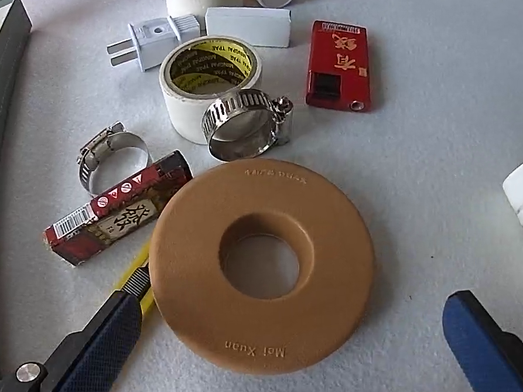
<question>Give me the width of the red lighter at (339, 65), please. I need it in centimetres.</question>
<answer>That'd be about 3.5 centimetres.</answer>
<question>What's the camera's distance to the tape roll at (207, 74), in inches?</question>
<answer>I'd say 7.3 inches.</answer>
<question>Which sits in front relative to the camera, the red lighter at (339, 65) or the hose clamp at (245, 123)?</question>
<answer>Closer: the hose clamp</answer>
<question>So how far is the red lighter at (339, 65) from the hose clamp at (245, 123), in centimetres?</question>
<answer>roughly 7.5 centimetres</answer>
